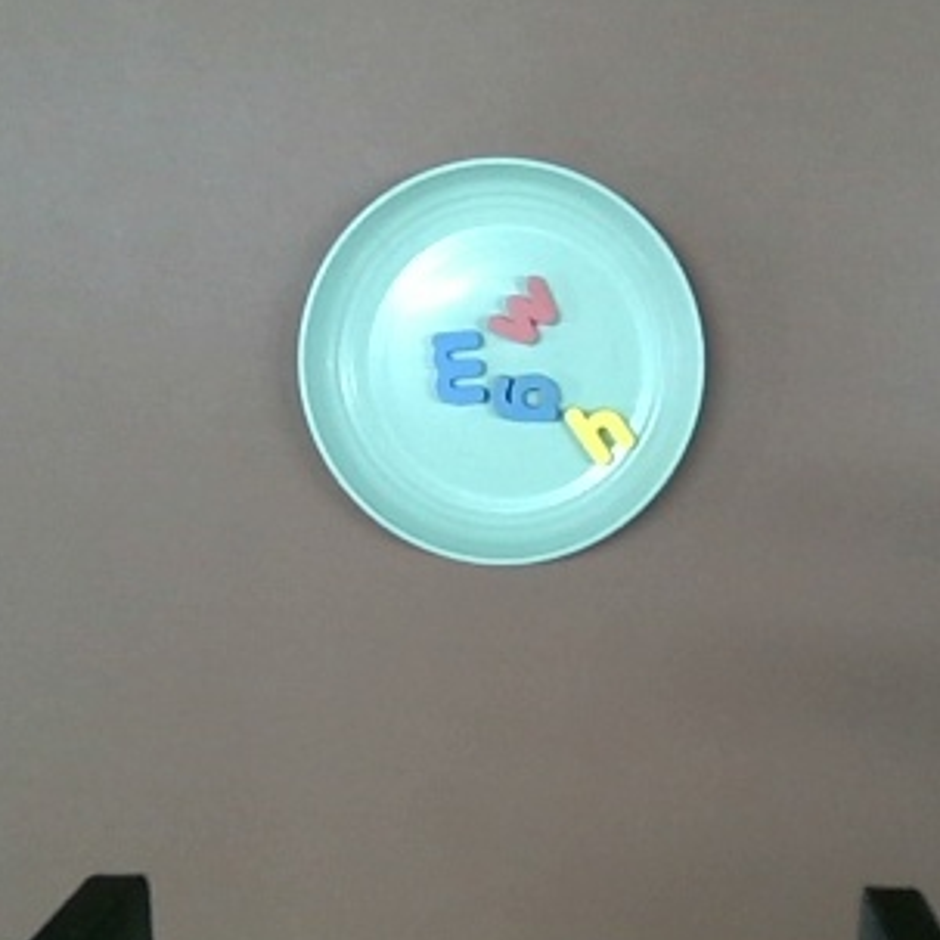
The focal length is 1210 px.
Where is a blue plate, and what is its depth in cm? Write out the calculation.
Location: (501, 339)
Opposite edges: (501, 159), (501, 563)
Span in the image = 563 − 159 = 404 px
Real span ≈ 19.8 cm
Distance from the camera = focal length × real span / span in the image = 1210 × 19.8 / 404 = 59.3 cm
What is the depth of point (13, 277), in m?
0.608
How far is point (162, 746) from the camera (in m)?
0.642
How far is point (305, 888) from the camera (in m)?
0.654
